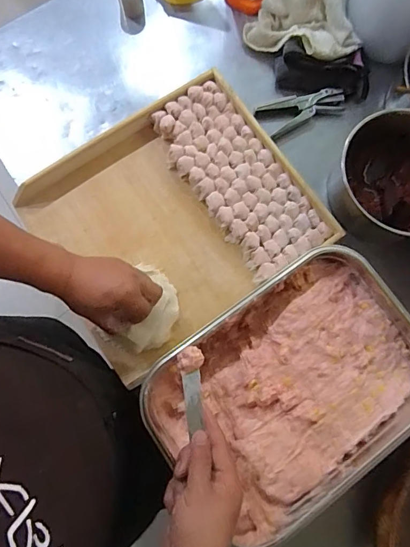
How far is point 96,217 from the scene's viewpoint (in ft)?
2.097

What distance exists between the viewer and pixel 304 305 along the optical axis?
56.6 centimetres

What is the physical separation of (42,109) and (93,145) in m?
0.161

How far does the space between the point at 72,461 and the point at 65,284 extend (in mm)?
196

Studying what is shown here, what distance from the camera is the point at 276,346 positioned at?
0.567 meters

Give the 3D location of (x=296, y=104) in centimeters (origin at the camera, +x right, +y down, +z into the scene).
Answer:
(15.6, -28.8, 66.8)

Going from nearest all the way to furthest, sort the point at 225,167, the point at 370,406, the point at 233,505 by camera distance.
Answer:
the point at 233,505 < the point at 370,406 < the point at 225,167

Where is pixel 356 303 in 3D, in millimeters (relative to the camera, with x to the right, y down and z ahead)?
(212, 39, 574)

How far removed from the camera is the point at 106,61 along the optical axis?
0.678 m

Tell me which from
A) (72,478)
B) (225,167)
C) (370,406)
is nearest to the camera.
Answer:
(72,478)

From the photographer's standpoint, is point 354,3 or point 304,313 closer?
point 304,313

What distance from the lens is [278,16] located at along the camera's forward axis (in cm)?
67.5

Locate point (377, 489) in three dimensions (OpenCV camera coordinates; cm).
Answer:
(23.1, 28.4, 57.7)

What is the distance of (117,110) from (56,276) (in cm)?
34.8

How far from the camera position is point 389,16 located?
2.029 feet

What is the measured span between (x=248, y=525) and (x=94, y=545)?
0.746 feet

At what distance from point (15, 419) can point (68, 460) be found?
0.206 ft

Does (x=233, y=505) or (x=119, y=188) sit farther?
(x=119, y=188)

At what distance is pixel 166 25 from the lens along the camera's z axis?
2.328 ft

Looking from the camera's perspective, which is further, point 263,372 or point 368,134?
point 368,134

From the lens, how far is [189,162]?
0.629m

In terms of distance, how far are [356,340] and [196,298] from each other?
0.236m

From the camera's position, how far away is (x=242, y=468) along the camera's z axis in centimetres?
53.3
